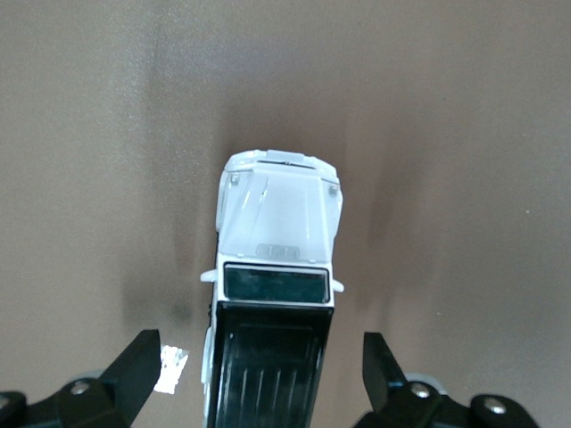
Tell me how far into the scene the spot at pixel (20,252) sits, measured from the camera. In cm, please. 15.8 cm.
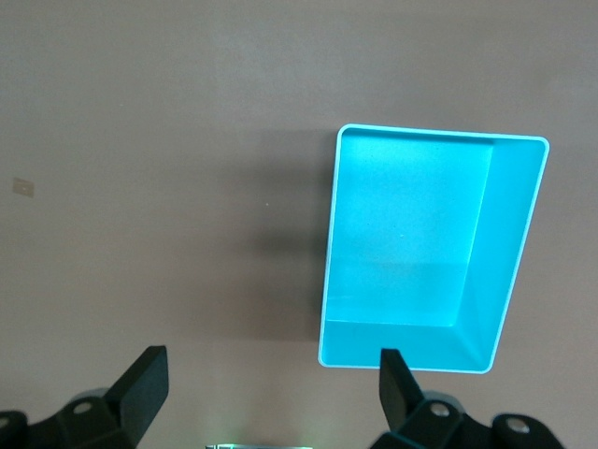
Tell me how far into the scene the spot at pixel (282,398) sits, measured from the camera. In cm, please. 63.0 cm.
